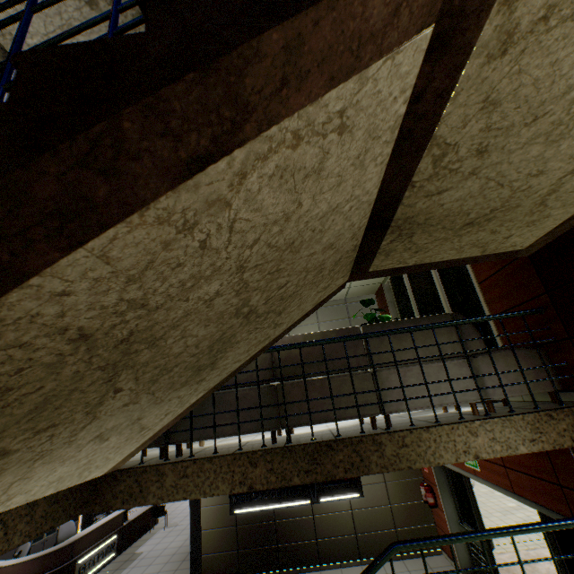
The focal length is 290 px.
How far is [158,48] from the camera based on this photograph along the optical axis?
25.5 inches

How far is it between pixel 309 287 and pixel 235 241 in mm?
1265

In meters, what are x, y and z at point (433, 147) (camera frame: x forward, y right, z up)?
(1.57, 0.80, 0.76)

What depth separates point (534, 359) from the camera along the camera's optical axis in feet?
10.1

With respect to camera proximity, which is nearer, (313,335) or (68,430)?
(68,430)

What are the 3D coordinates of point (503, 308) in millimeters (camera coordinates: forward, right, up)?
(3766, 2842, -288)

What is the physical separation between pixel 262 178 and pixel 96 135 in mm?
520

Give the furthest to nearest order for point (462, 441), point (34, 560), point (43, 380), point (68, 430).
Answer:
1. point (34, 560)
2. point (462, 441)
3. point (68, 430)
4. point (43, 380)

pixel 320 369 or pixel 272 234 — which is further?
pixel 320 369

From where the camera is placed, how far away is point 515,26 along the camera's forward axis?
1.07m

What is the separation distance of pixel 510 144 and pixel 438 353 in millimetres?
2251

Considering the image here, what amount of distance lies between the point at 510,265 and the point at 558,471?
2407 millimetres

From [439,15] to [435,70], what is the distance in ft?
0.66

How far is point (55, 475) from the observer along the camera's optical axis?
1.83 metres

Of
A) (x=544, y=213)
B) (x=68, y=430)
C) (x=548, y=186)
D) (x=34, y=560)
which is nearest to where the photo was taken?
(x=68, y=430)

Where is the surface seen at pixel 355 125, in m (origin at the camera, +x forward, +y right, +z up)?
(1.12, 0.27, 0.63)

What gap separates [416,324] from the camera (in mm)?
3336

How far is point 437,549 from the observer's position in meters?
7.01

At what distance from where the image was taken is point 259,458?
2621 millimetres

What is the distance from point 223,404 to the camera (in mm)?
3135

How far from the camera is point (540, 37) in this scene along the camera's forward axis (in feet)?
3.65

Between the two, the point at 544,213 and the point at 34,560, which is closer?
the point at 544,213

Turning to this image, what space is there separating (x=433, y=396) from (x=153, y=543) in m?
12.0
